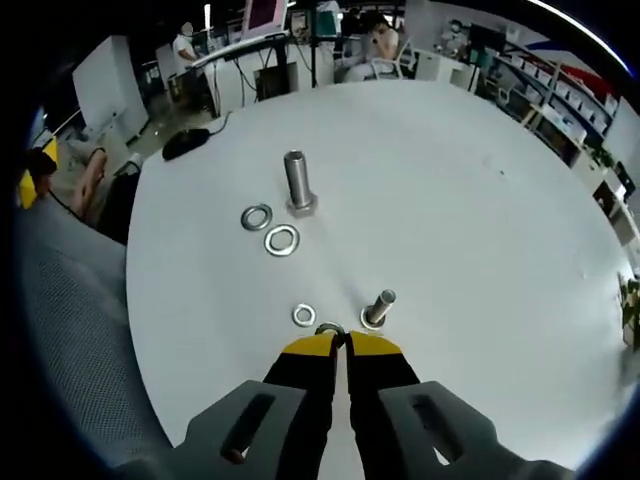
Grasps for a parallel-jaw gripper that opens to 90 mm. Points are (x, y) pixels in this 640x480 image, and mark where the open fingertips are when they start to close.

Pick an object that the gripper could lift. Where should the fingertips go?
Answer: [[273, 196], [320, 169]]

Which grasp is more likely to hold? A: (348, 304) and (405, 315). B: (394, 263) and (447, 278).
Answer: A

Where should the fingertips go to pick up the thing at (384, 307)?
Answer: [[352, 301], [401, 318]]

